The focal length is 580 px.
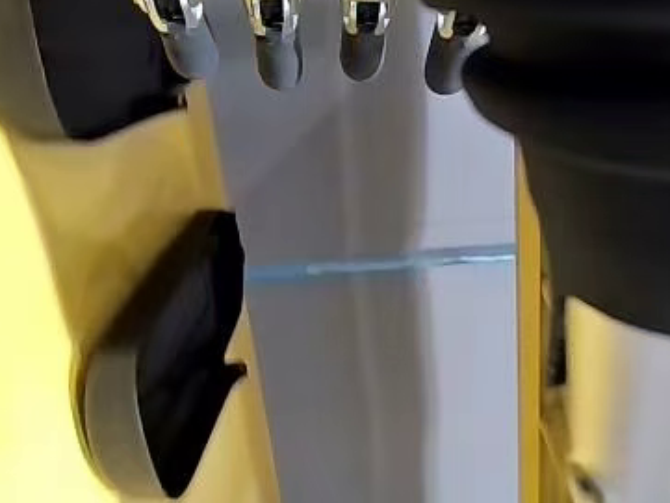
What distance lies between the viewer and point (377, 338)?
42.13 inches

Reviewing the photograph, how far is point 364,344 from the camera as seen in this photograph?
1074mm

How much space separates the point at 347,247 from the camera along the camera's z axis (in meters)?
1.002

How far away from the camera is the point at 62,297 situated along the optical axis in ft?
1.145

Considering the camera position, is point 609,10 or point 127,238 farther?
point 127,238

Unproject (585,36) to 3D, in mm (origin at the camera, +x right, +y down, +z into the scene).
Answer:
(23, -20, 53)

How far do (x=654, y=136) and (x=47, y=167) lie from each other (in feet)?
1.143

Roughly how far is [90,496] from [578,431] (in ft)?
1.224

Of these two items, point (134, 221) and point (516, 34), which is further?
point (134, 221)

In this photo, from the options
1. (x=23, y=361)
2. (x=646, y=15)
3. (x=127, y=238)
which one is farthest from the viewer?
(x=127, y=238)

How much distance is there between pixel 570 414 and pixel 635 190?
3.5 centimetres

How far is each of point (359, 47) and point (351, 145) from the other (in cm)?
75.6

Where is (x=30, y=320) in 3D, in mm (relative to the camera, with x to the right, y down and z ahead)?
(-169, 38, 318)

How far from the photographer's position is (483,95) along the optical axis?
0.214ft

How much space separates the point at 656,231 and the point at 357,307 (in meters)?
0.990

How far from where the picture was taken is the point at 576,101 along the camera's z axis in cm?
5.6

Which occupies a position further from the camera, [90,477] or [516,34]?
[90,477]

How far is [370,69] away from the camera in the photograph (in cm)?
19.0

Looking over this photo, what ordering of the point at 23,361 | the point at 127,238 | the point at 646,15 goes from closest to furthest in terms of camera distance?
1. the point at 646,15
2. the point at 23,361
3. the point at 127,238

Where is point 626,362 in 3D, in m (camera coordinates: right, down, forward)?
(0.033, 0.012, 0.069)

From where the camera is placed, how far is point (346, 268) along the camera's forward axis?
3.325ft

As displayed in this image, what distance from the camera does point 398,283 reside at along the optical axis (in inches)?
40.40

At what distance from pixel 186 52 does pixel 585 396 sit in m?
0.145
